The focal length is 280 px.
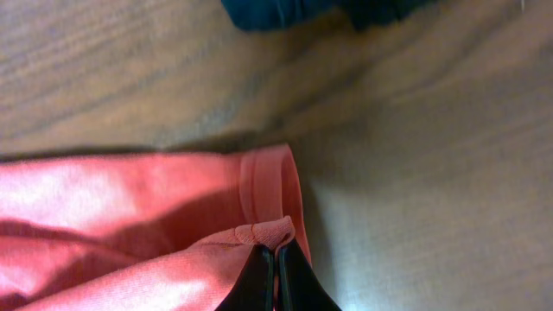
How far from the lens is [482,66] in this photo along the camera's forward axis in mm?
131

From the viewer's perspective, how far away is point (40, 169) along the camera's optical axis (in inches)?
6.01

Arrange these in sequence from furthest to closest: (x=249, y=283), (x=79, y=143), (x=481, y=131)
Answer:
(x=79, y=143)
(x=481, y=131)
(x=249, y=283)

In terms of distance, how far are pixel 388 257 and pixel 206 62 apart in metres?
0.137

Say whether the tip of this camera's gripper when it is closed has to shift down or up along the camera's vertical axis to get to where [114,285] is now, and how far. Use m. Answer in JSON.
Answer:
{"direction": "down", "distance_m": 0.032}

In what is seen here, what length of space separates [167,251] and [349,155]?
0.109 meters

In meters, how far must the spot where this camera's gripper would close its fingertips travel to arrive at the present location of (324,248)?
0.058

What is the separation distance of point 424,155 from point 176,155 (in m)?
0.126

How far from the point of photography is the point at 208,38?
5.69 inches

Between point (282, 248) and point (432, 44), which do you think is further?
point (432, 44)

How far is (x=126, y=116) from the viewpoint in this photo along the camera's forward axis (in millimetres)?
152

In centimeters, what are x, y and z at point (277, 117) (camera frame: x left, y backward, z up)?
(-0.2, -14.3, 1.9)

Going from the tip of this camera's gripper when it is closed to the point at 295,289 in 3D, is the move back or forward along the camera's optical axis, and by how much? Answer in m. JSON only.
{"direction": "back", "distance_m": 0.035}

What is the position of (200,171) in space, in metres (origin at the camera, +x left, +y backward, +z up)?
(0.038, -0.145, -0.009)

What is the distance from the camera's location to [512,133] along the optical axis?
13.2cm

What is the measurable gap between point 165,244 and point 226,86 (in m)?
0.090

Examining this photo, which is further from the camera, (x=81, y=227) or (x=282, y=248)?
(x=81, y=227)

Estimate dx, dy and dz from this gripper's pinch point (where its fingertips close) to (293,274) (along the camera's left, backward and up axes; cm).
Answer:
(-0.5, 2.8, 0.6)

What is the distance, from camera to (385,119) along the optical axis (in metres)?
0.138

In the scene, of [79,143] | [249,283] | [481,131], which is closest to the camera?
[249,283]

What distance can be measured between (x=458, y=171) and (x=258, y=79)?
108mm

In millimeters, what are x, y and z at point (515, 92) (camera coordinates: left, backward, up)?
(-114, -131, 29)

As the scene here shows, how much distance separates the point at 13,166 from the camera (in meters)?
0.156

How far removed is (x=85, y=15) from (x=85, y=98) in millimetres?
45

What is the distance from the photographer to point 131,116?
0.152 metres

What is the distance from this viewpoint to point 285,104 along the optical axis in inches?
5.60
